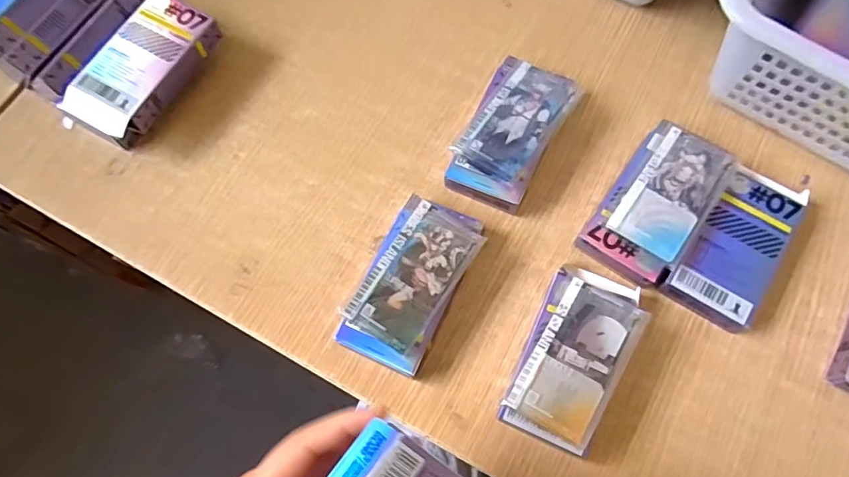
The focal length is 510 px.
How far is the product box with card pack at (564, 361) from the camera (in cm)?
35.1
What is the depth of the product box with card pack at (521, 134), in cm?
40.4
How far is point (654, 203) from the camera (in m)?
0.36
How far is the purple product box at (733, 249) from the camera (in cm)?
37.6
